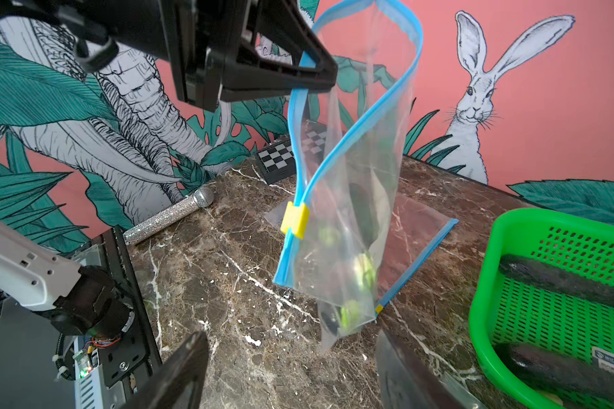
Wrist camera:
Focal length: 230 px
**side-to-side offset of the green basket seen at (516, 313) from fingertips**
It's 33.8 cm right.

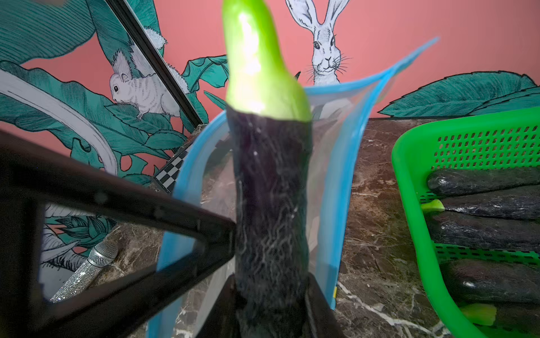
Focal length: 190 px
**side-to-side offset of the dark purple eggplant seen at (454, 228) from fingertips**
It's 23.2 cm right.

